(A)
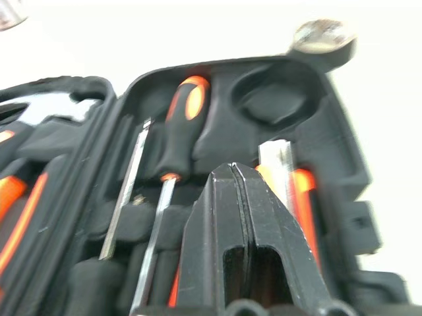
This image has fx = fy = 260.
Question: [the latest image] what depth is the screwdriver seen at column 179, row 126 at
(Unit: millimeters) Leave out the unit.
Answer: 155

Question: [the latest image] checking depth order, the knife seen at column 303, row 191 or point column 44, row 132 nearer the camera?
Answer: knife seen at column 303, row 191

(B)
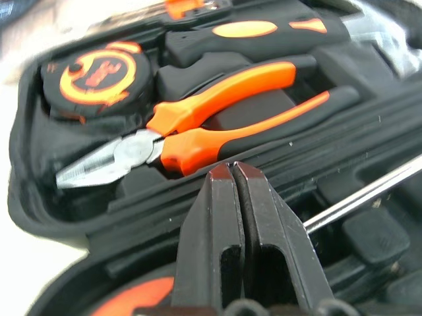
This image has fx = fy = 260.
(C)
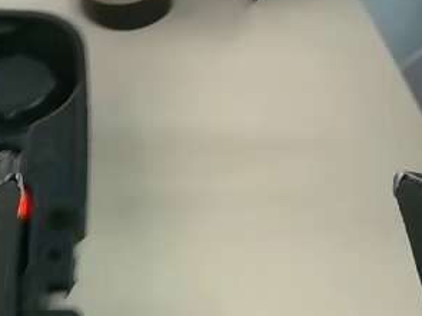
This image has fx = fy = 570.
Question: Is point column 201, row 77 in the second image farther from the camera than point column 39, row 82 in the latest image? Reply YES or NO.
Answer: NO.

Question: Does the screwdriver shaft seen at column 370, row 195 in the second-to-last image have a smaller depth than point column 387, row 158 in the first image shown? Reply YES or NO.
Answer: YES.

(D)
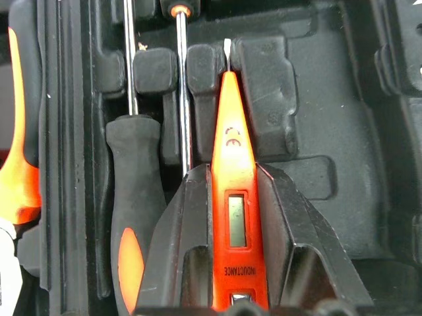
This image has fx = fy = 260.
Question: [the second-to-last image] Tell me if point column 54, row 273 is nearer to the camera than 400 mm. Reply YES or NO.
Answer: YES.

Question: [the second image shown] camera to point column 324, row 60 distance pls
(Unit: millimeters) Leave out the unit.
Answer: 141

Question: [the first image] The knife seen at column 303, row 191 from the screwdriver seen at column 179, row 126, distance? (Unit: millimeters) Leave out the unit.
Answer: 79

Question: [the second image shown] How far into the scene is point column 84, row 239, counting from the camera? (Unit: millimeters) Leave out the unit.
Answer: 97

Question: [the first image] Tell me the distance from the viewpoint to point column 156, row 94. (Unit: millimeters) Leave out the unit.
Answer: 187

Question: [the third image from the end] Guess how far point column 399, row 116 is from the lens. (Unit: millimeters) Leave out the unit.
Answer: 112

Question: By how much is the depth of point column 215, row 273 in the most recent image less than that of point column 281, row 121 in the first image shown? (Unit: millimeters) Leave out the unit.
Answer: 67

